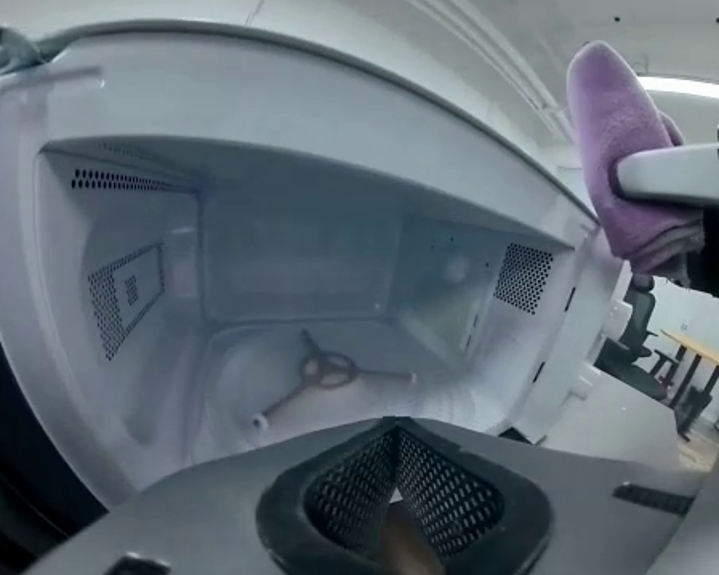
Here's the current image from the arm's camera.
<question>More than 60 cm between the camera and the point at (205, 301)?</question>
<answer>Nope</answer>
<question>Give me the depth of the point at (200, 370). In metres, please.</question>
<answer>Approximately 0.226 m</answer>
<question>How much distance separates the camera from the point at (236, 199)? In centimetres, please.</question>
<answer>Approximately 27.7 cm</answer>
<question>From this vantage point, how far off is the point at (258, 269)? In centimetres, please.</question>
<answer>Approximately 32.7 cm</answer>
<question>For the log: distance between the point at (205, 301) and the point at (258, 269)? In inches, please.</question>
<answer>Approximately 3.2 in</answer>
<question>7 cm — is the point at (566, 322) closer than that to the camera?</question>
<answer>Nope</answer>
